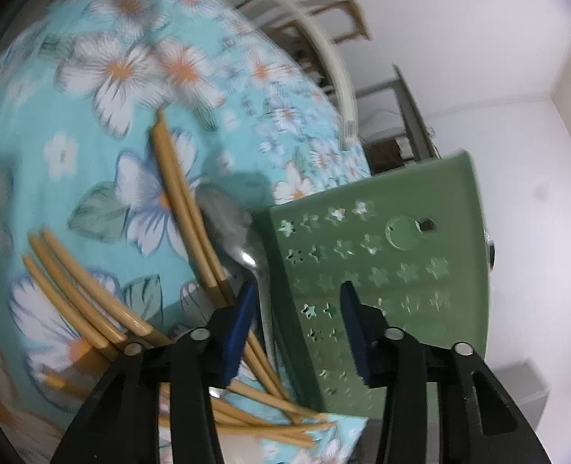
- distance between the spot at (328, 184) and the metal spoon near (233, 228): 0.185m
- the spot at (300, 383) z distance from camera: 0.157m
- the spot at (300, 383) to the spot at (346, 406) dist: 0.041m
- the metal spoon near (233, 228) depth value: 0.127m
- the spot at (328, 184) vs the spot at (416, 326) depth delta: 0.172m
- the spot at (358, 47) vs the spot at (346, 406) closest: the spot at (346, 406)
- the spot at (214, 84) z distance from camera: 0.137m
